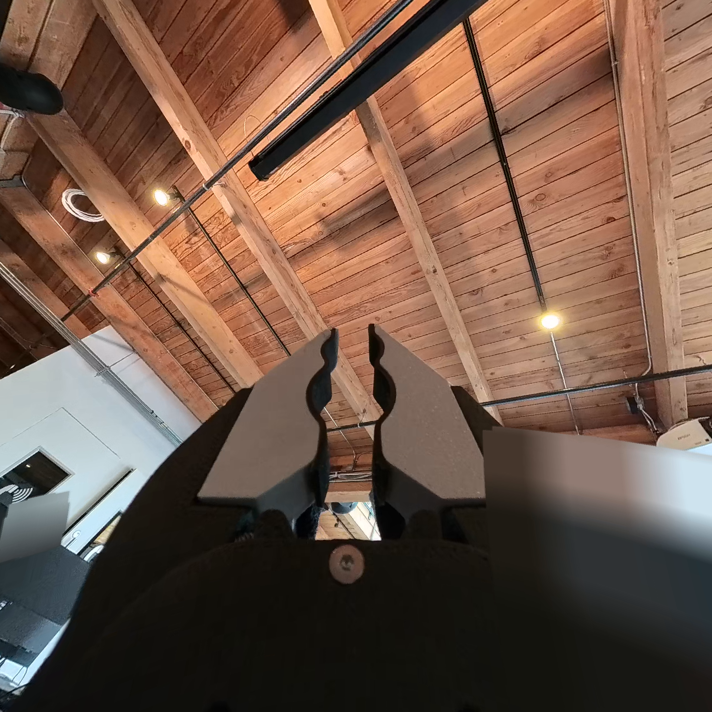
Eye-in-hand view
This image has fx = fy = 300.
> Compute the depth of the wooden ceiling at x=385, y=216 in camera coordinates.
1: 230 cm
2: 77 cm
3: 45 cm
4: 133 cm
1
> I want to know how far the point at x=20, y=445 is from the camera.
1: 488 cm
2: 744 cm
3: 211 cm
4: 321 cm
4
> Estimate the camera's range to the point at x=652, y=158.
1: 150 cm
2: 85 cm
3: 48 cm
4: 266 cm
1
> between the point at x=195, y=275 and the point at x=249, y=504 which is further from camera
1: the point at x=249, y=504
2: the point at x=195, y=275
2
